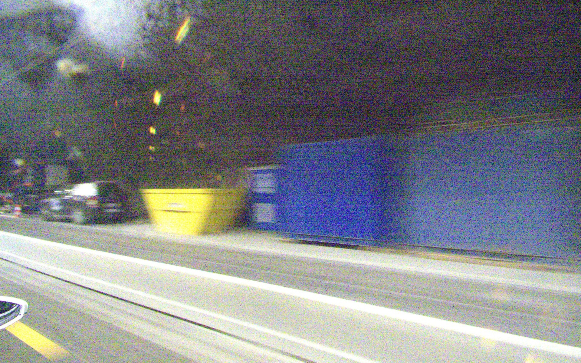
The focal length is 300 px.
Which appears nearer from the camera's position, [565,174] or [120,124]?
[565,174]

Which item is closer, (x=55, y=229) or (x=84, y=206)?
(x=55, y=229)

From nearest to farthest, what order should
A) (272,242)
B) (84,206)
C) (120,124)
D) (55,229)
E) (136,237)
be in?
(272,242) → (136,237) → (55,229) → (84,206) → (120,124)

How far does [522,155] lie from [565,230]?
147 cm

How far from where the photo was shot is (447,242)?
6304mm

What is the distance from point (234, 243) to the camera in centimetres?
850

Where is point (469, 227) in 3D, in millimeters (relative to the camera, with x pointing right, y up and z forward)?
(3676, -806, 6118)

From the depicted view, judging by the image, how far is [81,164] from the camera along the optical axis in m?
20.6

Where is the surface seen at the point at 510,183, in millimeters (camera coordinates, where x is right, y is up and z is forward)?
(4280, 60, 5780)

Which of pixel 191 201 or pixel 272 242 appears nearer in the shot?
pixel 272 242

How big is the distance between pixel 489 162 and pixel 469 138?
1.97ft

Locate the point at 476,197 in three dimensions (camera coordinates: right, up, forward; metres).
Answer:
(3.79, -0.20, 6.06)

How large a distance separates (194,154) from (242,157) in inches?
116

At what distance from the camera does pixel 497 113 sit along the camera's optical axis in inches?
234

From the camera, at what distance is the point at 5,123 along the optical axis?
71.2 feet

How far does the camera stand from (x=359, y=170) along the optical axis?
24.1 ft

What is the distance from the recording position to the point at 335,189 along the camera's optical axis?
25.3 ft

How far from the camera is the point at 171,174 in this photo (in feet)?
51.8

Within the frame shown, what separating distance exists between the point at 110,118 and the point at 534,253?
713 inches

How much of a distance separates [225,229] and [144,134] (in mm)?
8005

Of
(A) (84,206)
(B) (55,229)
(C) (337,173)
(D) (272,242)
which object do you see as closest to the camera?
(C) (337,173)

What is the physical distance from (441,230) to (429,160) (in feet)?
4.85

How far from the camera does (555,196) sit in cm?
541
